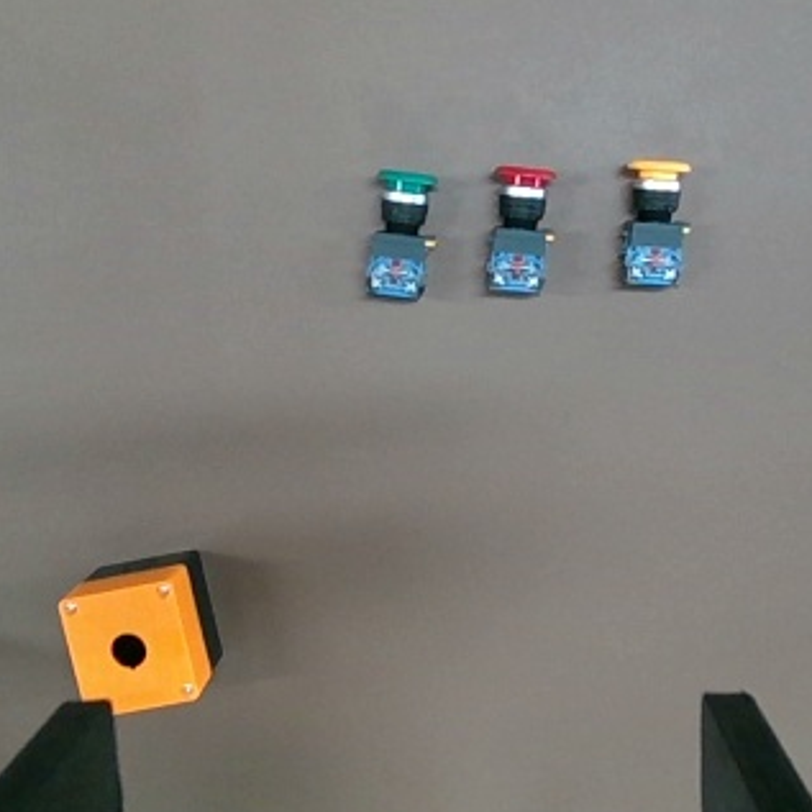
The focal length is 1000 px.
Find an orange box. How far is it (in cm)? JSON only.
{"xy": [142, 628], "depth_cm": 60.3}
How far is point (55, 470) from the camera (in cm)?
65.5
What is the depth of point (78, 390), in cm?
64.9
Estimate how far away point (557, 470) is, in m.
0.657
